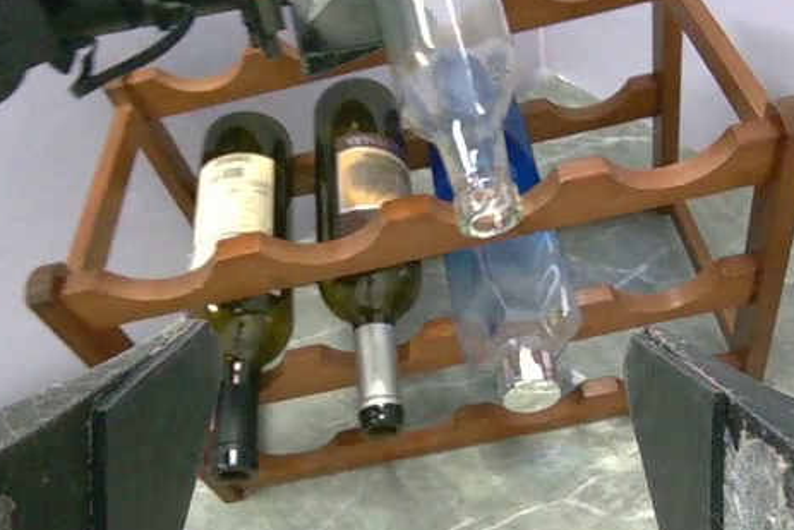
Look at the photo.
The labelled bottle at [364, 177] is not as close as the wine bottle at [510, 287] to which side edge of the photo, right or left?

right

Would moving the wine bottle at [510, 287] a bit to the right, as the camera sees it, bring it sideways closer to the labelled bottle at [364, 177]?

no

